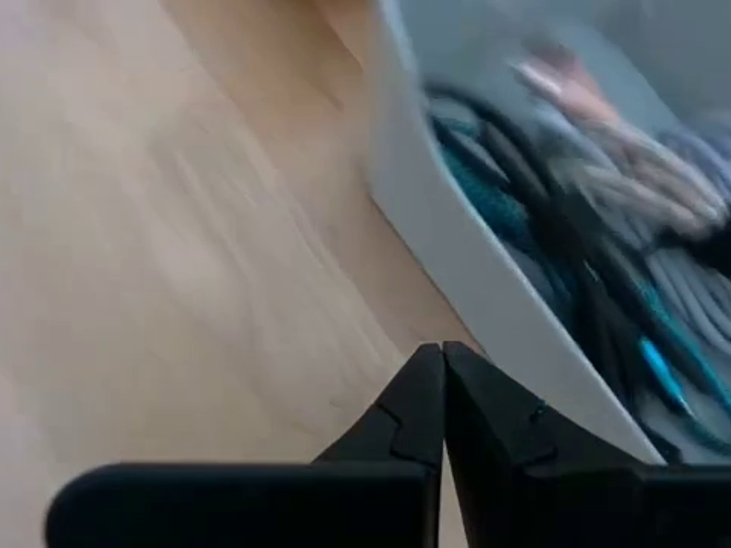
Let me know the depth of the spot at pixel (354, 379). About 15 cm.
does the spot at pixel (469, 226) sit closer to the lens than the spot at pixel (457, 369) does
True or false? False.
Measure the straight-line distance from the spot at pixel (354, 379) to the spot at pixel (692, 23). About 18 cm.
